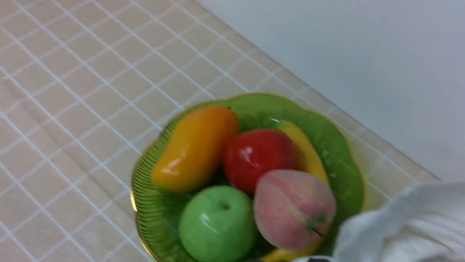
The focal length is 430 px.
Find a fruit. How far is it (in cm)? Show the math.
Position in the image: (190, 160)
Endpoints: (172, 192), (219, 106)
Apparent size = sqrt((219 - 172)**2 + (192 - 106)**2) = 98 px
True size ~ 11.0 cm
Depth = focal length * true size / apparent size = 430 * 11.0 / 98 = 48.3 cm
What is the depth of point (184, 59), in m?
0.614
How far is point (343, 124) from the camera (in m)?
0.572
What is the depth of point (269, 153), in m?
0.431
